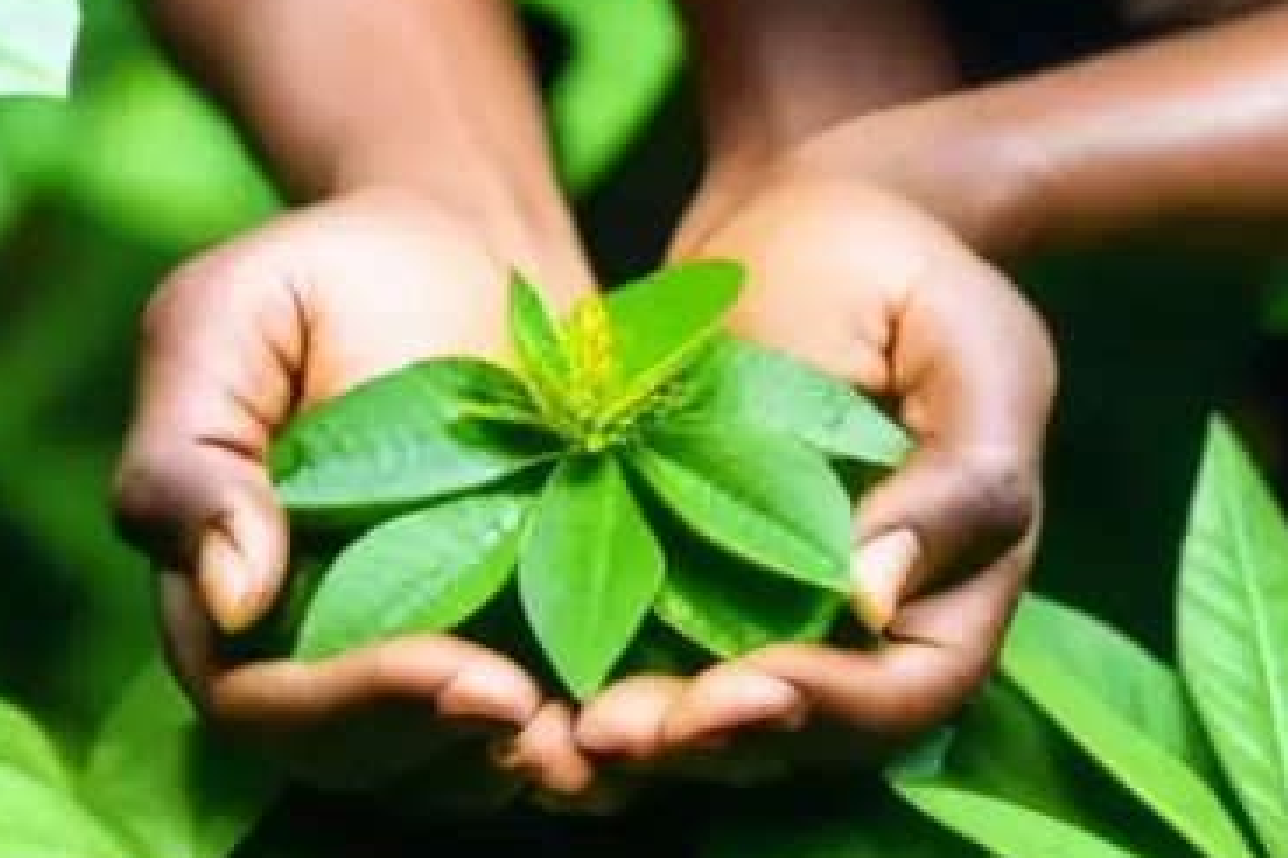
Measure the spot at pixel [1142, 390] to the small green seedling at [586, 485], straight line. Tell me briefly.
0.531 meters
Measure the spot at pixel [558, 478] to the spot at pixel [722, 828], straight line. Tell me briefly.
0.104 meters
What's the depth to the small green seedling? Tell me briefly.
Somewhere near 1.145 meters.
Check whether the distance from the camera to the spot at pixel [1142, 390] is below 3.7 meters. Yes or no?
yes
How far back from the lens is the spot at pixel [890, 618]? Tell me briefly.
Looks like 1.134 meters.
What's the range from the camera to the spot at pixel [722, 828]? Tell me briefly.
The camera is 1.177 meters from the spot at pixel [722, 828].
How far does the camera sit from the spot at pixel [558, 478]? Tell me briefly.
Maybe 1.148 meters.
